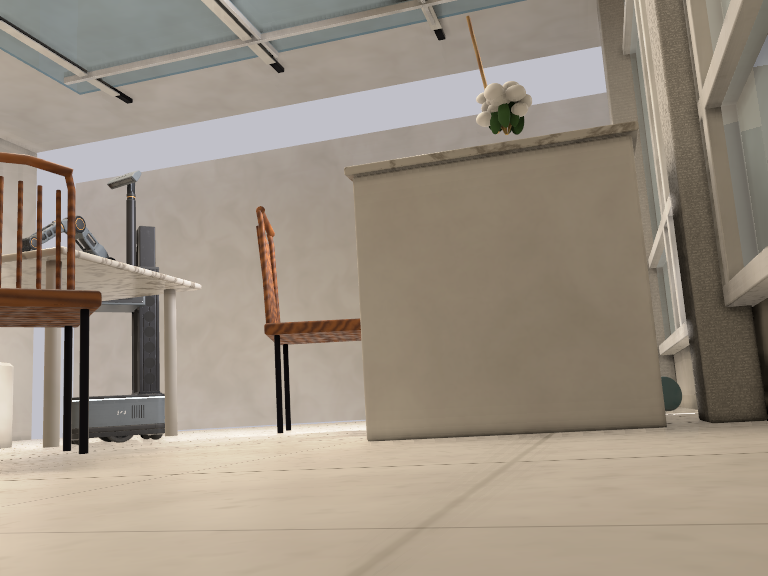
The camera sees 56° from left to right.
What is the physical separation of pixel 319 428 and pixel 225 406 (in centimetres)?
359.8

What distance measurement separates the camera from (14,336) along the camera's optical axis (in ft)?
23.515

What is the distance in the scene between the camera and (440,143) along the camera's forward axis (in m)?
7.463

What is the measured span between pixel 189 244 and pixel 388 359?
6411mm

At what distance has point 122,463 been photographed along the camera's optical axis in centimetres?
178.1

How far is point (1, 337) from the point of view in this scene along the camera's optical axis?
701.0 centimetres

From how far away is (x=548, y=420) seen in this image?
2.026 meters

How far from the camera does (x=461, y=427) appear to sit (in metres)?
2.094

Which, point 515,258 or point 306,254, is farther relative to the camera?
point 306,254

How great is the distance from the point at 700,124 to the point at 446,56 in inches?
168.43

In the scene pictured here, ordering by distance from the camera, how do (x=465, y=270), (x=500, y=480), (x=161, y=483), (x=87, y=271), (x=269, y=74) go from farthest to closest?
(x=269, y=74) > (x=87, y=271) > (x=465, y=270) > (x=161, y=483) > (x=500, y=480)

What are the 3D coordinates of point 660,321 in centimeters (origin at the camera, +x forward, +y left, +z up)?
(451.6, -172.6, -20.9)

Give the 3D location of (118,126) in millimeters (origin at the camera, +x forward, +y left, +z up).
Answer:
(7155, 2626, 1597)

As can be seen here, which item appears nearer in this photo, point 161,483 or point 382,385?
point 161,483

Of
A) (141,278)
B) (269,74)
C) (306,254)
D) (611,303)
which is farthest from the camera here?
(306,254)

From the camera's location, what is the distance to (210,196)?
26.812ft

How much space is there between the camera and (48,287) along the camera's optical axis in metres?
2.667

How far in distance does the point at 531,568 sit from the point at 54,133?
7.800 meters

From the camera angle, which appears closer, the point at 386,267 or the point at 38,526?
the point at 38,526

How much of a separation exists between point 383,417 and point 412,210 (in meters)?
0.636

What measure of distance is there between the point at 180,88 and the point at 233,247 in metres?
2.062

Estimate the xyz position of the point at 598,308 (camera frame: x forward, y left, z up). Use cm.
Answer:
(203.0, -60.2, -5.8)

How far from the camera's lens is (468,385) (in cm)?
210.5
